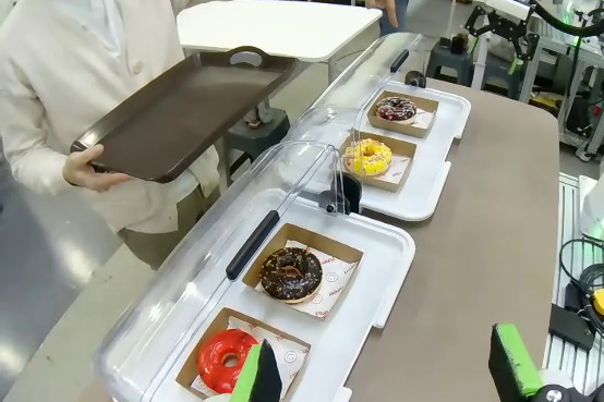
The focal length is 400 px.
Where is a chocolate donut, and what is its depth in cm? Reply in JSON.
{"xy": [291, 272], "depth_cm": 57.9}
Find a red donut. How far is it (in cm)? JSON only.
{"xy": [229, 343], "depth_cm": 49.3}
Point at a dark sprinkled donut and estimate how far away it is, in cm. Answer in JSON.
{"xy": [394, 109], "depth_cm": 85.9}
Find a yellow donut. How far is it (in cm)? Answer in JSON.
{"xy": [366, 158], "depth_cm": 75.1}
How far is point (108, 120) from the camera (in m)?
0.538
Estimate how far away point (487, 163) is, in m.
0.806
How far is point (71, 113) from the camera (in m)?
0.497
